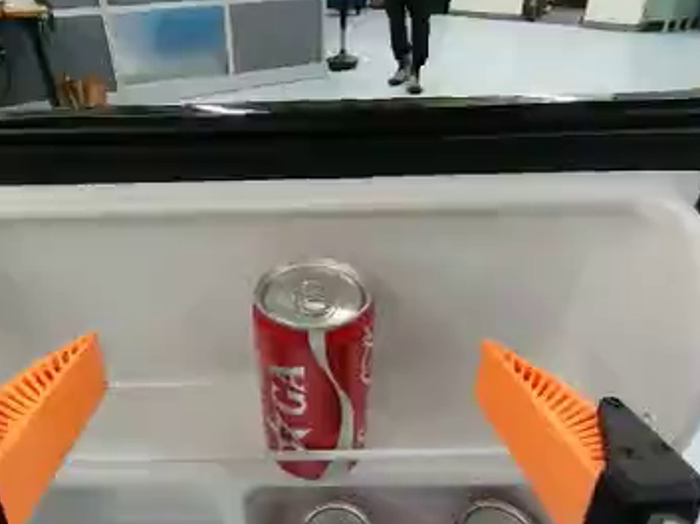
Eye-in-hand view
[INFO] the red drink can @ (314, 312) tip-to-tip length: 8.9cm.
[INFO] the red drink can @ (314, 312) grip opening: 5.0cm.
